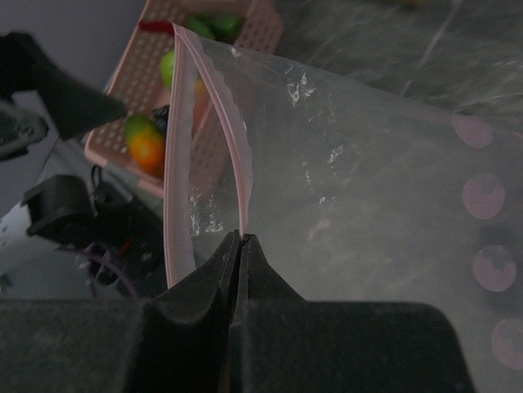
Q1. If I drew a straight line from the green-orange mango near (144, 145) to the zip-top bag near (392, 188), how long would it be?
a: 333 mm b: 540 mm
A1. a

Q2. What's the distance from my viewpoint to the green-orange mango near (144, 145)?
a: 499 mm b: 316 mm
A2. a

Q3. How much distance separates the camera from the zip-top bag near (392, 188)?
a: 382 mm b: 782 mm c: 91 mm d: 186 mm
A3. a

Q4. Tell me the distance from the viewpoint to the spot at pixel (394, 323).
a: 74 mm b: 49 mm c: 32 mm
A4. c

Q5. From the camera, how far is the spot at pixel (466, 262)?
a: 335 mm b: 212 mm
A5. a

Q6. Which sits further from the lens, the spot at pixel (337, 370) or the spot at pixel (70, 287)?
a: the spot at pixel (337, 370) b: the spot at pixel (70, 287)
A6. b

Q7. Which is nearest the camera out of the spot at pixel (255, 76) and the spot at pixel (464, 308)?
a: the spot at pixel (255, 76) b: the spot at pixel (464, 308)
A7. b

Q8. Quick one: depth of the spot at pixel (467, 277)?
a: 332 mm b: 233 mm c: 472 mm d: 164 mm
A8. a

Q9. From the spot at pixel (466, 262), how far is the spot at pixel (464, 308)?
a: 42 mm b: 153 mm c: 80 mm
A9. a

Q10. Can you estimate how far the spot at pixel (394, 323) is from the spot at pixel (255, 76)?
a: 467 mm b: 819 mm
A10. a

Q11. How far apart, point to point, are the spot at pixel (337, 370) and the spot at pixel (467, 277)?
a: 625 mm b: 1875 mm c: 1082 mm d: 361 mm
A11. d

